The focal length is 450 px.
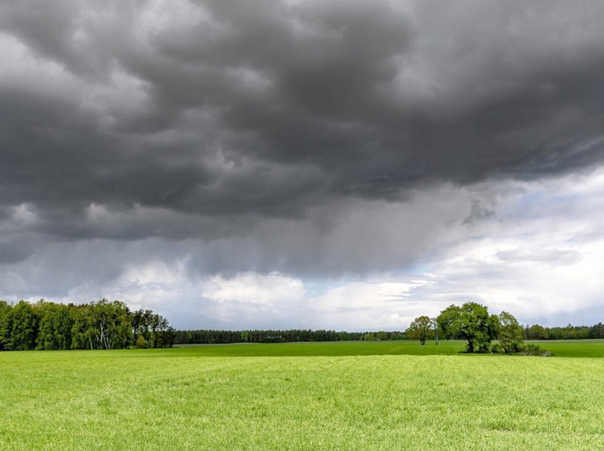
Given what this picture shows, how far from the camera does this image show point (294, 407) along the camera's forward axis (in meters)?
24.6

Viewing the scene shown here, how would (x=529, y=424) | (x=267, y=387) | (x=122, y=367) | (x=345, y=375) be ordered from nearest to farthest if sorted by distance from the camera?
(x=529, y=424) < (x=267, y=387) < (x=345, y=375) < (x=122, y=367)

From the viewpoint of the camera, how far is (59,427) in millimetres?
20391

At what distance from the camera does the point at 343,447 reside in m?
16.4

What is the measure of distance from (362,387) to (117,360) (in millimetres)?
51688

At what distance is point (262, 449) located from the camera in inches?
629

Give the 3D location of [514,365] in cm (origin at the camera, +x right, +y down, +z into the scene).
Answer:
(2442, 1613, 5234)

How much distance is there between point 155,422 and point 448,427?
43.7 feet

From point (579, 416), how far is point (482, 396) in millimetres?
7045

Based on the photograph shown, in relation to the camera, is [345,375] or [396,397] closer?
[396,397]

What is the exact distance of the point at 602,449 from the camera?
15.8 meters

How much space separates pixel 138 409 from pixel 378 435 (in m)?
13.8

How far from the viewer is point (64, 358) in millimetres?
78688

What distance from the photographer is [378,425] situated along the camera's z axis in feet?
66.6

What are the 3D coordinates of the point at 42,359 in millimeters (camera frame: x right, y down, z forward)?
(-43714, 22571, 76562)

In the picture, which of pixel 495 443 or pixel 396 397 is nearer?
pixel 495 443

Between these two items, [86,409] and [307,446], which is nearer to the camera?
[307,446]

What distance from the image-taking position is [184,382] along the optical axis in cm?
3669

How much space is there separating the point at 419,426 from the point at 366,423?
2362mm

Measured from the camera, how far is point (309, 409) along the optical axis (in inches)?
937

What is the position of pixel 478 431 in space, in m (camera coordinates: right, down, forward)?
(7.31, 8.54, 18.86)

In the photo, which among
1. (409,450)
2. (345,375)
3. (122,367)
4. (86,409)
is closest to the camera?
(409,450)

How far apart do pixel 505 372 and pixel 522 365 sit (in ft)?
37.5
